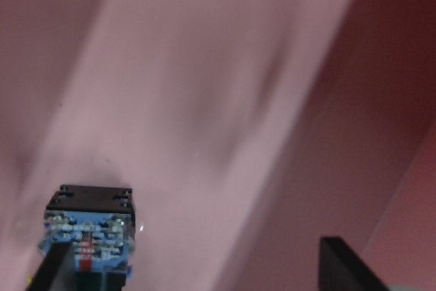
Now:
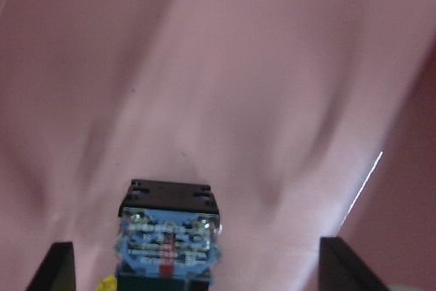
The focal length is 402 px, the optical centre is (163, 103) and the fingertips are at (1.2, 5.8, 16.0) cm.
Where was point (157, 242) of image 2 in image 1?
[75, 240]
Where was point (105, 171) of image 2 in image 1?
[37, 178]
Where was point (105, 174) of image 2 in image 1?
[37, 181]
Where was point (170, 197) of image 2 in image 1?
[91, 200]
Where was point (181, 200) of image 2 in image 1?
[100, 202]
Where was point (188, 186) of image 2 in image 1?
[110, 190]
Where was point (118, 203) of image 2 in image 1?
[45, 206]
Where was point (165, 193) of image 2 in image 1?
[87, 196]
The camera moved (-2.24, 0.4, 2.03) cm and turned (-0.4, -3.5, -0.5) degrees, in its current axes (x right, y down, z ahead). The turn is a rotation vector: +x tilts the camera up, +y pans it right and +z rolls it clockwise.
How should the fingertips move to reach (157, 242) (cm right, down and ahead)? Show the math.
Match in image 1: (75, 240)
Lens distortion: small
Without the rotation = (75, 240) rotated by (0.4, 3.5, 0.5) degrees = (99, 235)
Parallax in x = 99 - 157 = -58 px
Pixels from centre = 99 - 163 = -64 px
Depth = (focal length * move right - pixels from centre * move ahead) / parallax = (402 * (-2.24) - (-64) * 2.03) / (-58) = (-900.48 - (-129.92)) / (-58) = -770.56 / (-58) = 13.3 cm
Right of the camera = (x - centre x) * depth / focal length = (157 - 163) * 13.3 / 402 = -0.2 cm
Down from the camera = (y - centre y) * depth / focal length = (242 - 103) * 13.3 / 402 = 4.6 cm
Offset = (right, down, depth) - fingertips = (-0.2, 4.6, 13.3) - (1.2, 5.8, 16.0) = (-1.4, -1.2, -2.7) cm
Between the fingers? maybe
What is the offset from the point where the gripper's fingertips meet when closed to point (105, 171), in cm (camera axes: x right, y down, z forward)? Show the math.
Match in image 1: (37, 178)
Lens distortion: small
Without the rotation = (37, 178) rotated by (0.4, 3.5, 0.5) degrees = (63, 173)
Parallax in x = 63 - 105 = -42 px
Pixels from centre = 63 - 163 = -100 px
Depth = (focal length * move right - pixels from centre * move ahead) / parallax = (402 * (-2.24) - (-100) * 2.03) / (-42) = (-900.48 - (-203)) / (-42) = -697.48 / (-42) = 16.6 cm
Right of the camera = (x - centre x) * depth / focal length = (105 - 163) * 16.6 / 402 = -2.4 cm
Down from the camera = (y - centre y) * depth / focal length = (171 - 103) * 16.6 / 402 = 2.8 cm
Offset = (right, down, depth) - fingertips = (-2.4, 2.8, 16.6) - (1.2, 5.8, 16.0) = (-3.6, -3.0, 0.6) cm
Between the fingers? no
